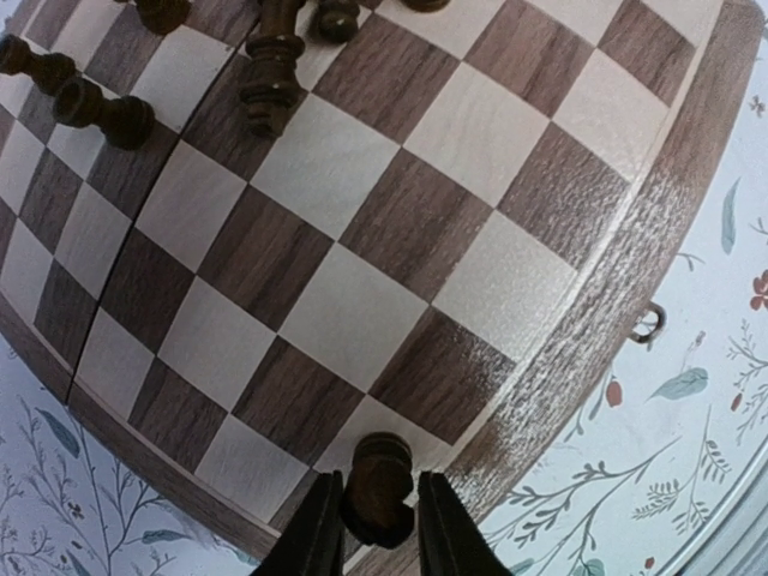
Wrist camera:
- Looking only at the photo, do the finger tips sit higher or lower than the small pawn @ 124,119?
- lower
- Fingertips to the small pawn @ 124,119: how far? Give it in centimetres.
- ~12.4 cm
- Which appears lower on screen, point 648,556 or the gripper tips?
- point 648,556
